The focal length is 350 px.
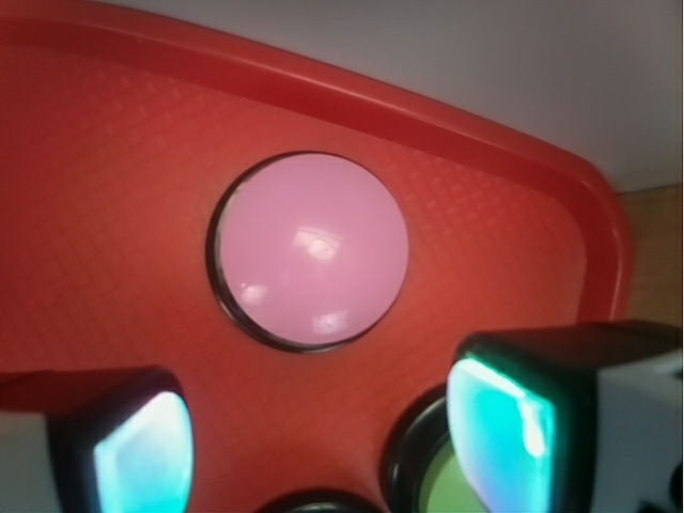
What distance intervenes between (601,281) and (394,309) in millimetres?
120

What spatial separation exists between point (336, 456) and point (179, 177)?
148 millimetres

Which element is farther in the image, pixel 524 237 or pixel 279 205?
pixel 524 237

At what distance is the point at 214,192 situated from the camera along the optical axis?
157mm

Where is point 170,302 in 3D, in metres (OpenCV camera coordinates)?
(-0.068, 0.018, 0.153)

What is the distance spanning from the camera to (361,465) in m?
0.167

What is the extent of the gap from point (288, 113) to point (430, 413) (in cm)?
15.5

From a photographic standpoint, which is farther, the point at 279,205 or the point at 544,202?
the point at 544,202

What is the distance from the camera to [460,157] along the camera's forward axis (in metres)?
0.177

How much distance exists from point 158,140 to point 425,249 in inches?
5.28

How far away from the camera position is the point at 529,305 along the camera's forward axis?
0.604 ft

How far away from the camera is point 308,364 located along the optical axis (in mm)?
163

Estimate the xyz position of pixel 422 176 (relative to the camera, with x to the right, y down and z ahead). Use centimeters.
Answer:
(4.9, -4.2, 17.5)

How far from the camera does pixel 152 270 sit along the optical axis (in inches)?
5.95

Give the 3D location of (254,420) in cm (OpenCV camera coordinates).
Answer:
(-3.2, 7.2, 15.8)

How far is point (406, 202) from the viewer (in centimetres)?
17.3

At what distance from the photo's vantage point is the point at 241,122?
15.9 centimetres

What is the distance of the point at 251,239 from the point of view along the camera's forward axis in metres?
0.131

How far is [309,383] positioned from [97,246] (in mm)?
111

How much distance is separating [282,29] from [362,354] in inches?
5.89
